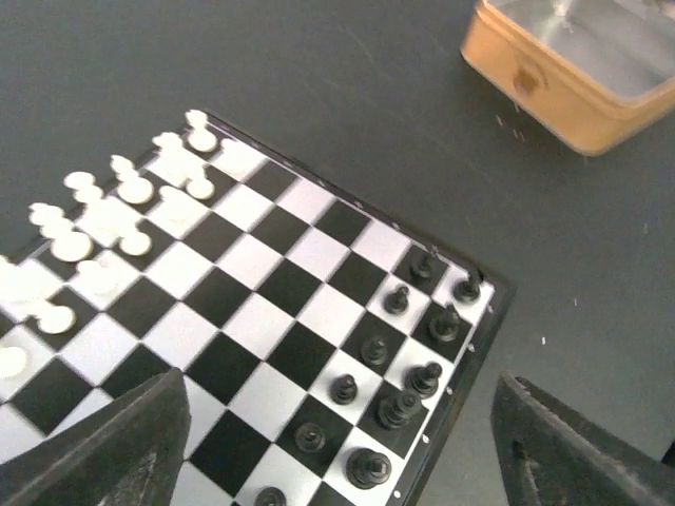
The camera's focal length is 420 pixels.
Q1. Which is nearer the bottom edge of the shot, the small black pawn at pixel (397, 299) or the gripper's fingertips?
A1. the gripper's fingertips

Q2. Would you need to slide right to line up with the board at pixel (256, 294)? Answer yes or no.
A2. no

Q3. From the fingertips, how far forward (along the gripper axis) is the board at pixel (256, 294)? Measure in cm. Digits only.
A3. 15.1

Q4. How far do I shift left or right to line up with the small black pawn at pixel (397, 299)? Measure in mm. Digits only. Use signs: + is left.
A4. -33

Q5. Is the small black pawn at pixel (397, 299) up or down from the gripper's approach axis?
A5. down

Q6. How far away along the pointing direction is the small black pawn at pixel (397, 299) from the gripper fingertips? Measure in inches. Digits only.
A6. 5.9

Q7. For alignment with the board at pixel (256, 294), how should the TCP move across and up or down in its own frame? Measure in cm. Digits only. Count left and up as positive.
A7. [5.4, -6.3]

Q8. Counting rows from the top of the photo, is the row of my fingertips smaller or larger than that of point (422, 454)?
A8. smaller

